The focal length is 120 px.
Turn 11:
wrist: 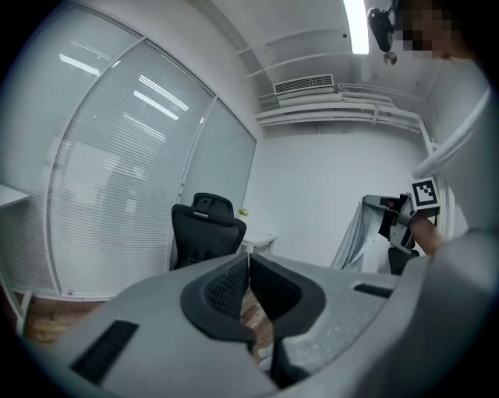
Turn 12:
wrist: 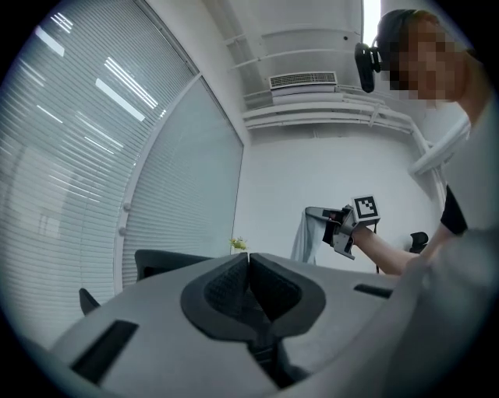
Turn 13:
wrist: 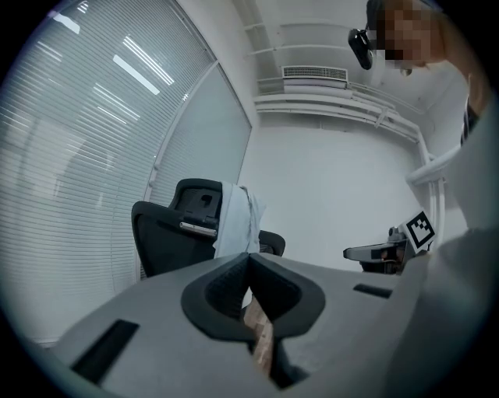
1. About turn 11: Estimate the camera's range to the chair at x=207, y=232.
2.3 ft
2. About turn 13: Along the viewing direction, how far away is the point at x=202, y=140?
3.0 ft
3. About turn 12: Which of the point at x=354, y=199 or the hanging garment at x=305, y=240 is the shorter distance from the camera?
The point at x=354, y=199
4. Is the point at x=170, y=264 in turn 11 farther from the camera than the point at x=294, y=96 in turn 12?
No
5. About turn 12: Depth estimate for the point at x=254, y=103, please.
5.8 ft
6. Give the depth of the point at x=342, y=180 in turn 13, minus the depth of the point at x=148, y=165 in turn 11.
2.3 ft
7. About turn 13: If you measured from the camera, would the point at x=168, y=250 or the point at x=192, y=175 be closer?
The point at x=168, y=250
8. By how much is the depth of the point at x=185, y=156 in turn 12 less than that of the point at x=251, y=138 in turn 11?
4.2 ft
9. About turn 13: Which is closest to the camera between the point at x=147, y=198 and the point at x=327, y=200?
The point at x=147, y=198
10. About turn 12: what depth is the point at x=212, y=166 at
3.3 ft
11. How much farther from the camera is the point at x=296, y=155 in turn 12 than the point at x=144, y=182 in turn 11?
3.0 ft
